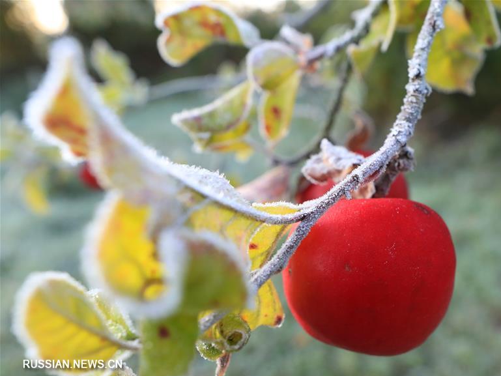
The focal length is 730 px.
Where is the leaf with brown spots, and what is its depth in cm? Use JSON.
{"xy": [63, 101], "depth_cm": 20.3}
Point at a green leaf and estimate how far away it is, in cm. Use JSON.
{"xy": [63, 322], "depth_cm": 23.0}
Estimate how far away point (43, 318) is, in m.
0.227
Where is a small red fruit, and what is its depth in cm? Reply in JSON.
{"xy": [372, 276], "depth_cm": 27.4}
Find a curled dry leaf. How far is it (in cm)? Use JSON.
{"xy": [336, 168], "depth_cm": 30.8}
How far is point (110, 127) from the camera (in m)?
0.202
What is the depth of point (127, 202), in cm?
20.5
